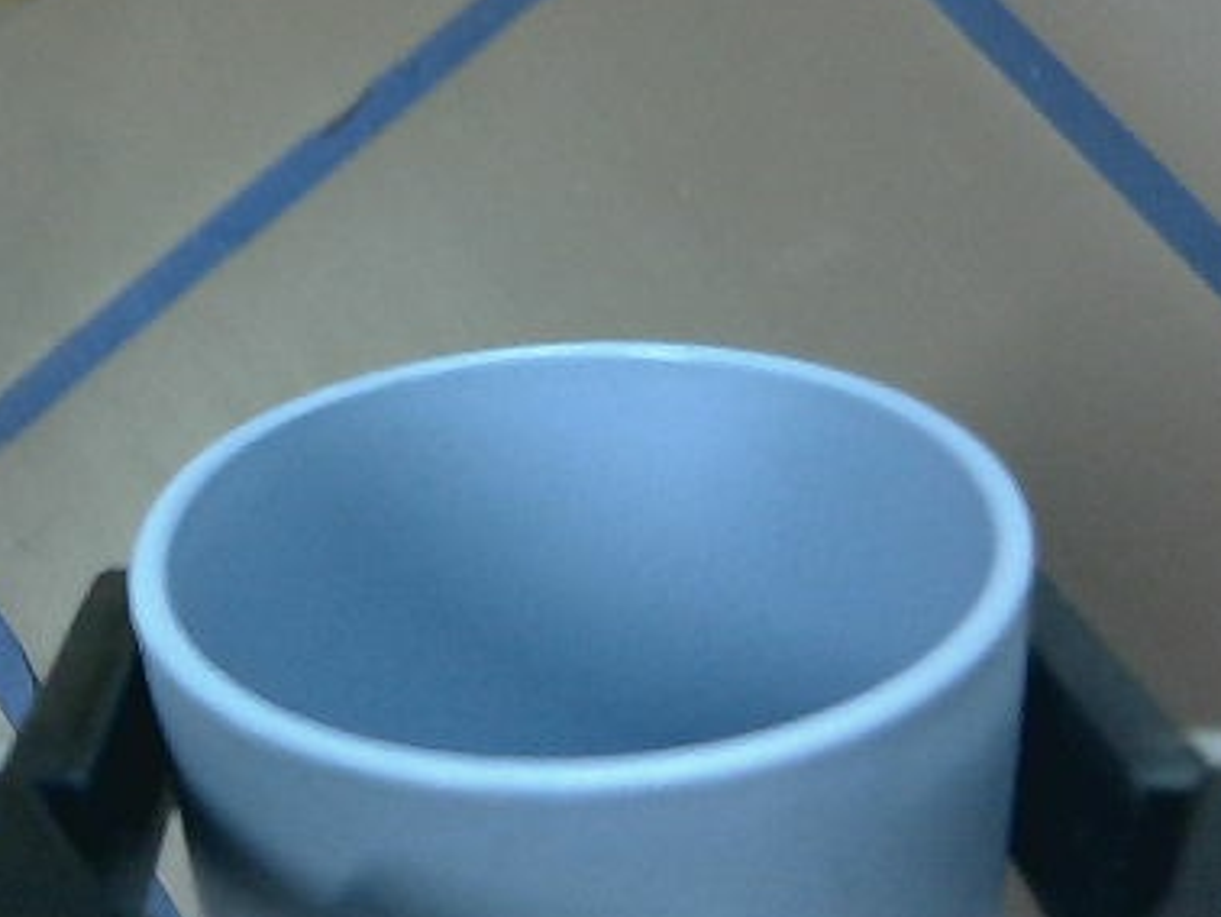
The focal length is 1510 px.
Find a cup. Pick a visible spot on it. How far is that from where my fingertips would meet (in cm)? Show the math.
Where the fingertips would meet: at (570, 629), depth ≈ 15.9 cm
Cup: at (589, 669), depth ≈ 17.5 cm
Ahead = object depth - fingertip depth = 17.5 - 15.9 = 1.6 cm
Right of the fingertips ≈ 0.3 cm
Down from the fingertips ≈ 0.8 cm
Distance = √(ahead² + right² + down²) = √(1.6² + 0.3² + 0.8²) = 1.8 cm
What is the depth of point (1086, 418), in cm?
27.7
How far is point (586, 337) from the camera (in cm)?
30.1
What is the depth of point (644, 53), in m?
0.31
